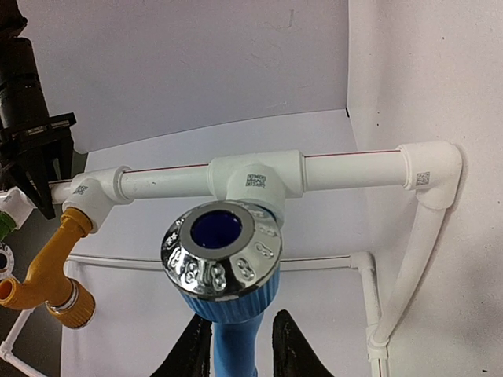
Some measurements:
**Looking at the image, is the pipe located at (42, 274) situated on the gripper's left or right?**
Left.

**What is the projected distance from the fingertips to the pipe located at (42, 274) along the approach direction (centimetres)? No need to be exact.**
5 cm.

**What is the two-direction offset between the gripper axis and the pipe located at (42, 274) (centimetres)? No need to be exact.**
Left by 16 cm, down by 4 cm.

